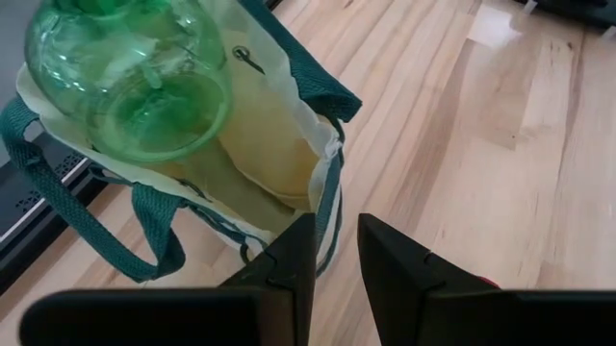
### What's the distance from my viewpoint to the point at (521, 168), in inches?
approximately 12.6 inches

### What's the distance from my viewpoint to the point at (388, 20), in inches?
approximately 16.6 inches

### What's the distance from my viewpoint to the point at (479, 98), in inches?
approximately 14.3 inches

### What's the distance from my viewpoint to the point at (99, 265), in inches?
approximately 10.2 inches

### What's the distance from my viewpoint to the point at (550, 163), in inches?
approximately 12.8 inches

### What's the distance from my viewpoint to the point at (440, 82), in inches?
approximately 14.7 inches

